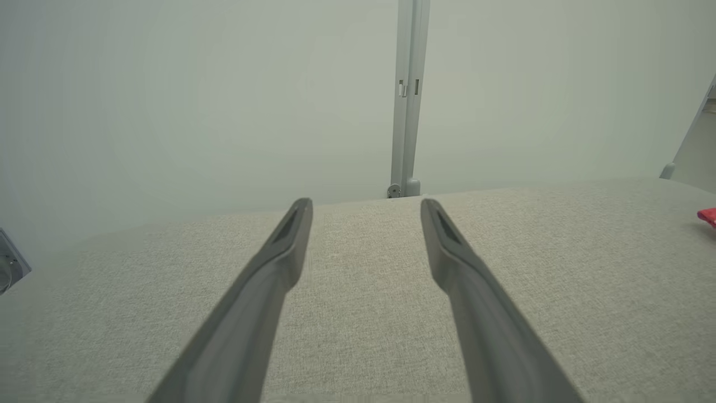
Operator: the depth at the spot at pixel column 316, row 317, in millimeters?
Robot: 229
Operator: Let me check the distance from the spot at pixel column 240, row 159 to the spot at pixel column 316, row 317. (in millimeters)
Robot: 512
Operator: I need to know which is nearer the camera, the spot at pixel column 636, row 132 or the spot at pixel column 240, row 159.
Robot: spot at pixel column 240, row 159
